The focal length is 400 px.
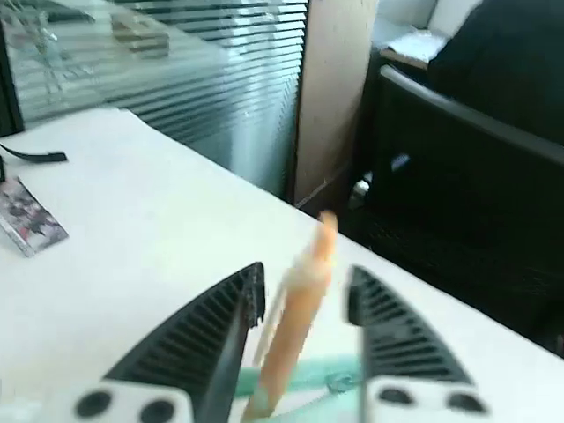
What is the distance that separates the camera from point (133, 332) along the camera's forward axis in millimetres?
379

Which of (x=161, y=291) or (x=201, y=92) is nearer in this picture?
(x=161, y=291)

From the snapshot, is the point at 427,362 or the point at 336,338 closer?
the point at 427,362

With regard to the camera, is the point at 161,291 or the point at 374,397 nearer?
the point at 374,397

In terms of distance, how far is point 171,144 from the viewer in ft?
2.056

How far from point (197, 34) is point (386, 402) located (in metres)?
0.954

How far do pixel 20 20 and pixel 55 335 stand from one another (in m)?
0.516

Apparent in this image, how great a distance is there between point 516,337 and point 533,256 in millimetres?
206

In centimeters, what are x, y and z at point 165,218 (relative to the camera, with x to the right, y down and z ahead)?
(-15.6, 0.9, 49.9)

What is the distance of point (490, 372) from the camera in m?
0.418

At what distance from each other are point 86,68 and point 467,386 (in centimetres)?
81.4

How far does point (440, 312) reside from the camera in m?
0.467

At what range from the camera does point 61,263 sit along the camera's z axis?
0.421 metres

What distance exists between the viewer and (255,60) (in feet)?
3.515

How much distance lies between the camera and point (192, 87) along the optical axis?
0.945 metres

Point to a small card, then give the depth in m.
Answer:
(31, 225), 0.444 m

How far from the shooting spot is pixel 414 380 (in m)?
0.081

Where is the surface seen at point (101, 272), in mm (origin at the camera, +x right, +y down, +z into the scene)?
(-199, 65, 423)
